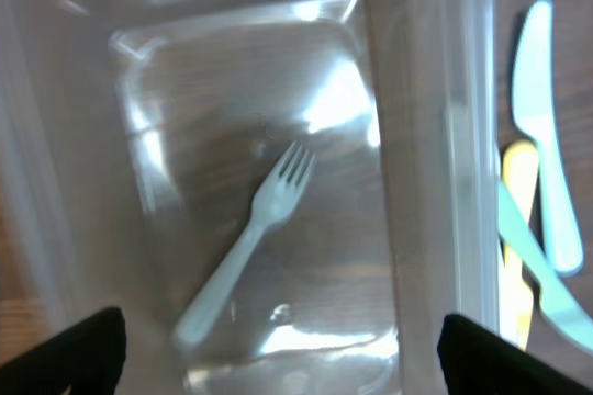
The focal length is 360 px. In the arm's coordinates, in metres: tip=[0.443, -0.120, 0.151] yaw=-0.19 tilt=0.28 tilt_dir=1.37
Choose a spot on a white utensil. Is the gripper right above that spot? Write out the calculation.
White utensil: pixel (533, 97)
Spot straight below the gripper: (282, 208)
Offset right in the picture ≈ 0.158 m
Offset up in the picture ≈ 0.075 m
Picture right, in the arm's axes = (cos(yaw), sin(yaw)) = (cos(-0.19), sin(-0.19)) = (0.982, -0.189)
Picture up, in the arm's axes = (-sin(yaw), cos(yaw)) = (0.189, 0.982)
Move = offset right × picture right + offset up × picture up = 0.158 × (0.982, -0.189) + 0.075 × (0.189, 0.982) = (0.169, 0.044) m
Goal = tip + move = (0.443, -0.120) + (0.169, 0.044) = (0.612, -0.076) m
Length of the move = √(0.169² + 0.044²) = 0.175 m
Lined up (within 0.02 m)? 0.175 ≥ 0.02, so no
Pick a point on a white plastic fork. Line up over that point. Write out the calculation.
White plastic fork: pixel (277, 198)
Spot straight below the gripper: (282, 208)
Offset right in the picture ≈ -0.003 m
Offset up in the picture ≈ 0.007 m
Picture right, in the arm's axes = (cos(yaw), sin(yaw)) = (cos(-0.19), sin(-0.19)) = (0.982, -0.189)
Picture up, in the arm's axes = (-sin(yaw), cos(yaw)) = (0.189, 0.982)
Move = offset right × picture right + offset up × picture up = -0.003 × (0.982, -0.189) + 0.007 × (0.189, 0.982) = (-0.002, 0.007) m
Goal = tip + move = (0.443, -0.120) + (-0.002, 0.007) = (0.441, -0.113) m
Length of the move = √((-0.002)² + 0.007²) = 0.007 m
Lined up before the move (within 0.02 m)? 0.007 < 0.02, so yes
